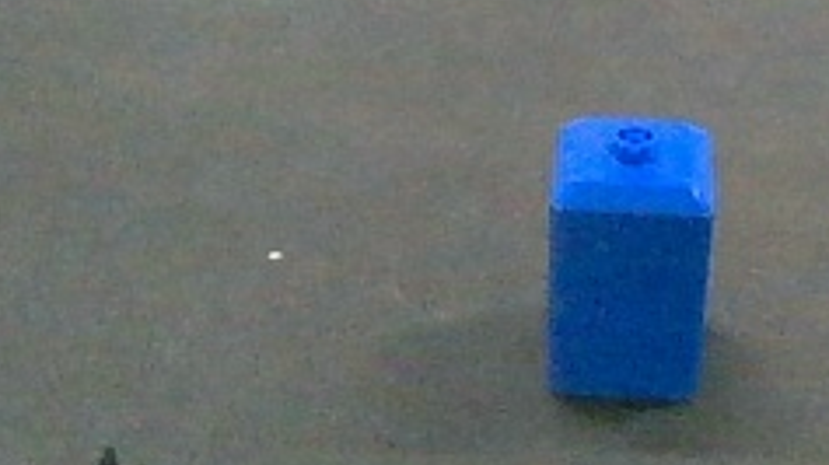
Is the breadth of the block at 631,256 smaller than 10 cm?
Yes
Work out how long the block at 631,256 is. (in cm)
8.2
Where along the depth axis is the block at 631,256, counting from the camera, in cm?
38.9
